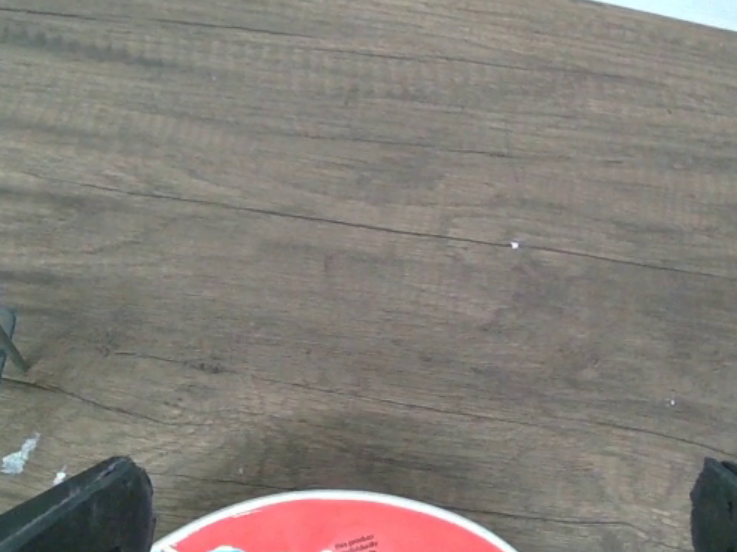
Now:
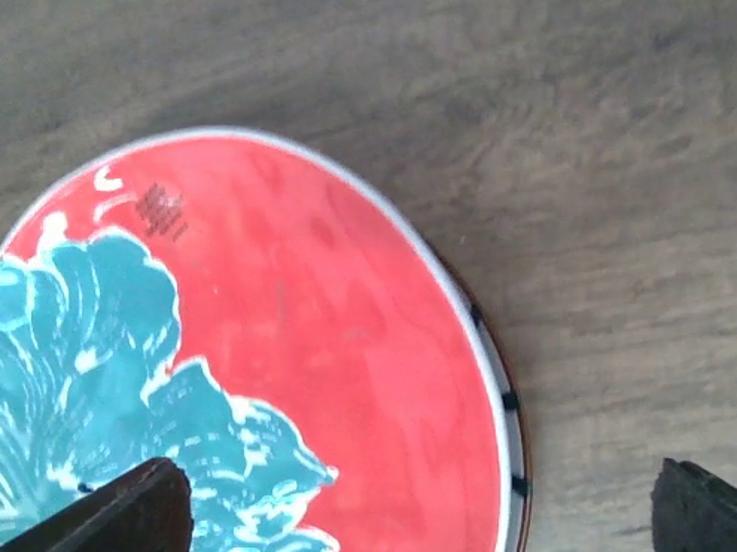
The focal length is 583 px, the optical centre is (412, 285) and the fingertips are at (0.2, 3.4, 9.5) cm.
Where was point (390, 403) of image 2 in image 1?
out of view
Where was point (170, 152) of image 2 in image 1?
[397, 515]
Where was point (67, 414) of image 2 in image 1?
out of view
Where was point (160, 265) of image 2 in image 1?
out of view
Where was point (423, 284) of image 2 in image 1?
out of view
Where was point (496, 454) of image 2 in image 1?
out of view
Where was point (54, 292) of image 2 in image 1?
out of view
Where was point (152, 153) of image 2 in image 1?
[379, 509]
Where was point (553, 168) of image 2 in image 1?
out of view
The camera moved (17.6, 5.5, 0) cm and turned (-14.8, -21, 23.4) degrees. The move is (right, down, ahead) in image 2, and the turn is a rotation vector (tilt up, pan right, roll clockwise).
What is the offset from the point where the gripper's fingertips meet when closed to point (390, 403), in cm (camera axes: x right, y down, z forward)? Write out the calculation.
Same point in image 1: out of view, so can't triangulate
Depth ≈ 18.4 cm
Right of the camera = (x - centre x) * depth / focal length = (390 - 412) * 18.4 / 583 = -0.7 cm
Down from the camera = (y - centre y) * depth / focal length = (403 - 285) * 18.4 / 583 = 3.7 cm
Offset = (right, down, depth) - fingertips = (-0.7, 3.7, 18.4) - (0.2, 3.4, 9.5) = (-0.9, 0.3, 8.9) cm
Between the fingers? no
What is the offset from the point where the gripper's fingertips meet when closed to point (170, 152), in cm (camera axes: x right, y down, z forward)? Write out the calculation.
Same point in image 1: (397, 515)
Lens distortion: small
Corrected for the turn = (397, 515) rotated by (14.8, 21, -23.4) degrees = (674, 311)
Shift in x = 674 - 170 = 504 px
Pixels from centre = 674 - 412 = 262 px
Depth = (focal length * move right - pixels from centre * move ahead) / shift = (583 * 17.6 - 262 * 0) / 504 = (10260.8 - 0) / 504 = 10260.8 / 504 = 20.4 cm
Right of the camera = (x - centre x) * depth / focal length = (170 - 412) * 20.4 / 583 = -8.5 cm
Down from the camera = (y - centre y) * depth / focal length = (152 - 285) * 20.4 / 583 = -4.7 cm
Offset = (right, down, depth) - fingertips = (-8.5, -4.7, 20.4) - (0.2, 3.4, 9.5) = (-8.7, -8.1, 10.9) cm
Between the fingers? no
